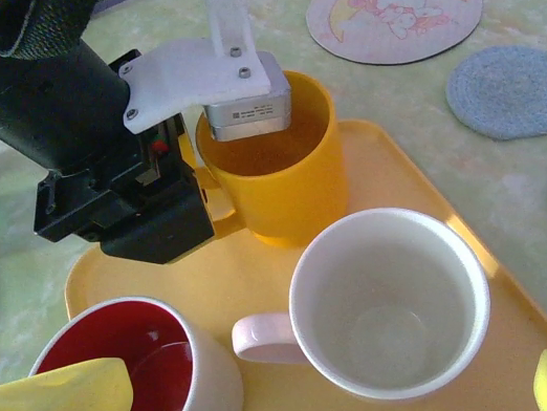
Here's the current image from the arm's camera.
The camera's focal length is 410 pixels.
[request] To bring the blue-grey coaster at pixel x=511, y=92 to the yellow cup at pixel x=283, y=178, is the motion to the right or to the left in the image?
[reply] left
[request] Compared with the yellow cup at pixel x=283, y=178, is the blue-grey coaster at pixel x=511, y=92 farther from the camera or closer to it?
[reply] farther
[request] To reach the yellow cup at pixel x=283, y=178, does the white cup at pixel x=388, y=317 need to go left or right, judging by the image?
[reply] left
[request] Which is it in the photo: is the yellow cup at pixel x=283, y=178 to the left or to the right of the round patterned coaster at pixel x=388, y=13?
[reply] left
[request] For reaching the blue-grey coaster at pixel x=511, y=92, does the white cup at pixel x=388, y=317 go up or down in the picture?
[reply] up
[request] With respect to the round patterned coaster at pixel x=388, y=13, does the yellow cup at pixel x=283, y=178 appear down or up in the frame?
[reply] down
